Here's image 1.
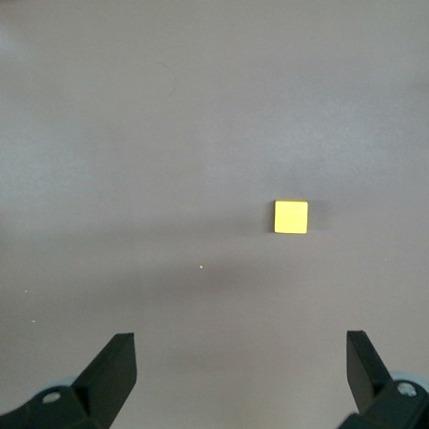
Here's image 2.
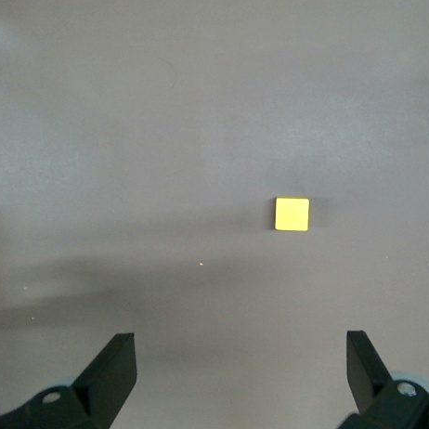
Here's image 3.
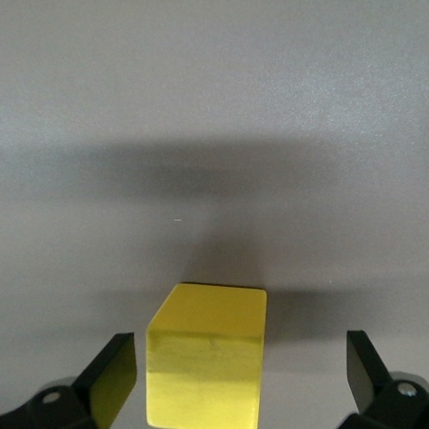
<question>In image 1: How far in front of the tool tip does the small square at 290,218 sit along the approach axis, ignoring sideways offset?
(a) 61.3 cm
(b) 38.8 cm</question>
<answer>(b) 38.8 cm</answer>
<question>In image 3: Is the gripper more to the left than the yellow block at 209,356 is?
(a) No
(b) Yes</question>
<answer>(a) No</answer>
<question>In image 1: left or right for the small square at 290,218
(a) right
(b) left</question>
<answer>(a) right</answer>
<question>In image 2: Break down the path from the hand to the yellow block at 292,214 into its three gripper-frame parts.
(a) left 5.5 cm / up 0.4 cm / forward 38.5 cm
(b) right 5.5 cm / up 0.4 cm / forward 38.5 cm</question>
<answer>(b) right 5.5 cm / up 0.4 cm / forward 38.5 cm</answer>
